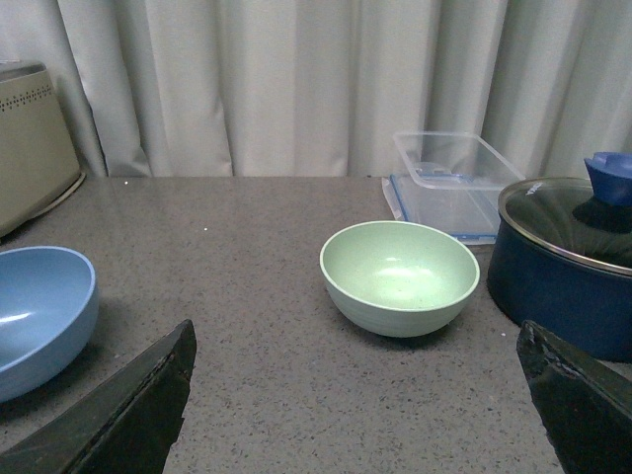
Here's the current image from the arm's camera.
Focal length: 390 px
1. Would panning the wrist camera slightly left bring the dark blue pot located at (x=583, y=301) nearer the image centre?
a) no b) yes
a
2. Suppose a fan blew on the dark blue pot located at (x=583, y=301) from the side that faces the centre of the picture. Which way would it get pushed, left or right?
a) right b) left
a
